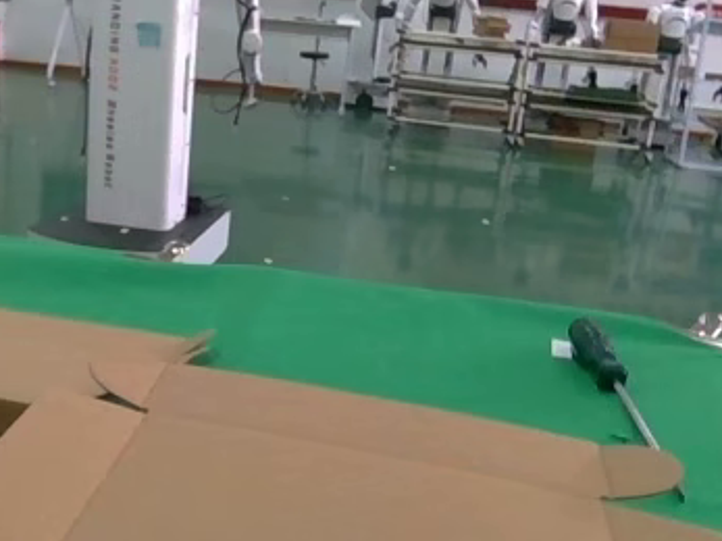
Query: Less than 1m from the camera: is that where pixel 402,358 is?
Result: Yes.
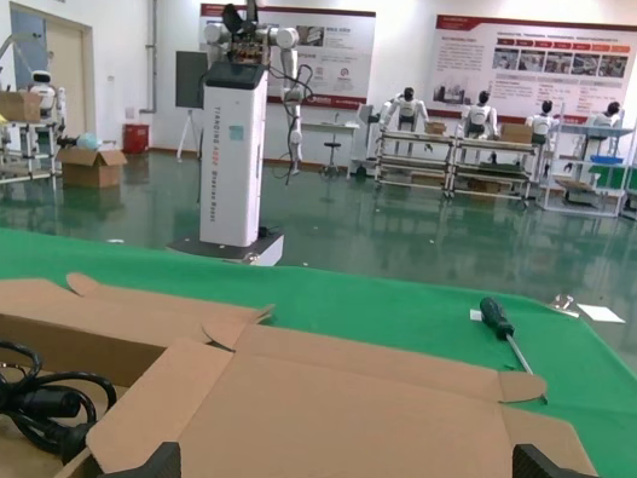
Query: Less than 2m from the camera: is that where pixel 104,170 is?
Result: No.
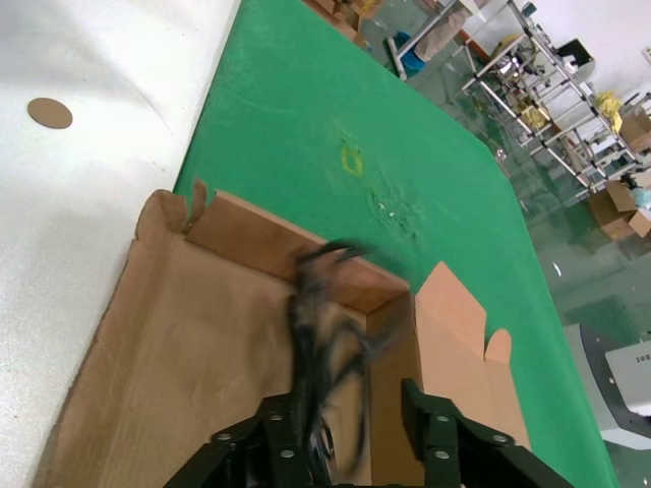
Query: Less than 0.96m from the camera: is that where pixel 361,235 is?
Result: Yes.
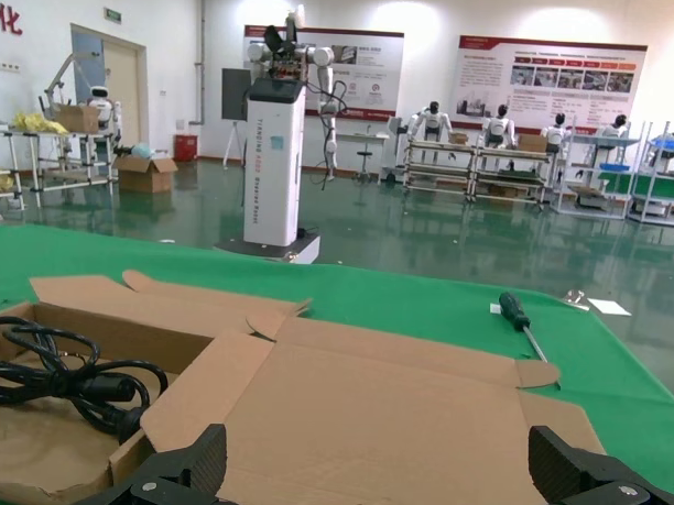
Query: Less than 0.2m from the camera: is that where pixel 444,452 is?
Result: No.
